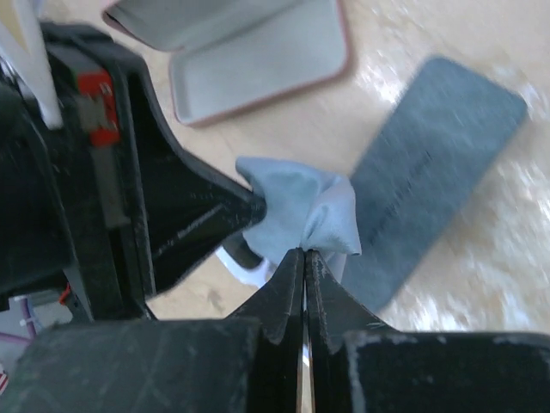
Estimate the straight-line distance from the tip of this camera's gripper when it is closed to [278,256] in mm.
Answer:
76

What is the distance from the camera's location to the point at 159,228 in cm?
15.9

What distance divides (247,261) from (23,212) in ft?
0.608

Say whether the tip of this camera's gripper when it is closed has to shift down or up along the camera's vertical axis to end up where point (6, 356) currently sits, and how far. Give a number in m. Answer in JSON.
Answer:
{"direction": "down", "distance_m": 0.161}

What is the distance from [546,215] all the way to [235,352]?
24.3cm

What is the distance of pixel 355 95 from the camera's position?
0.269 meters

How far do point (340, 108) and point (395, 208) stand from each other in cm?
9.4

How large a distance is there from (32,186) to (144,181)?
3.6cm

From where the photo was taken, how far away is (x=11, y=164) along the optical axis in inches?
4.47

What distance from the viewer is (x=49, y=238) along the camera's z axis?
12.1 cm

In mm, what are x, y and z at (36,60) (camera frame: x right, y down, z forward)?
(-61, -37, 101)

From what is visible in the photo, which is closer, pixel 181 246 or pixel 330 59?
pixel 181 246

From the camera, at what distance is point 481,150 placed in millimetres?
197

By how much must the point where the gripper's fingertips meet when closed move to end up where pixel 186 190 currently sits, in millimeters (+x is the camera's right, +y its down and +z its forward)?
(-49, -35, 16)

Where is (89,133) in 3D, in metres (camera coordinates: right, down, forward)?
(-0.051, -0.020, 0.107)

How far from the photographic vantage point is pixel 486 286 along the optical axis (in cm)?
22.7

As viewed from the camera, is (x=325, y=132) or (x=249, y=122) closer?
(x=325, y=132)

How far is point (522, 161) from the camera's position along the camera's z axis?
0.215 meters

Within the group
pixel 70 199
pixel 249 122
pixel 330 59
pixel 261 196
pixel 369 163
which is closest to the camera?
pixel 70 199

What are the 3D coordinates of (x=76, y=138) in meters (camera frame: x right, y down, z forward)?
(-0.053, -0.018, 0.105)

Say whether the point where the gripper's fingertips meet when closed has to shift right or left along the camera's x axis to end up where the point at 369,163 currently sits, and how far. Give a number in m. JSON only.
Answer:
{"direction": "right", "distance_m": 0.048}

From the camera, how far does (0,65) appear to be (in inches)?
4.61

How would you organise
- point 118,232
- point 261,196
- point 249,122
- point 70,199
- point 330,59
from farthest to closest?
point 249,122
point 330,59
point 261,196
point 118,232
point 70,199

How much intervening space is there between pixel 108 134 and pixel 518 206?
225 millimetres

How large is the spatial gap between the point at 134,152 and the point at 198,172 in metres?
0.043

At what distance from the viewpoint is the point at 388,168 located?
0.224 meters
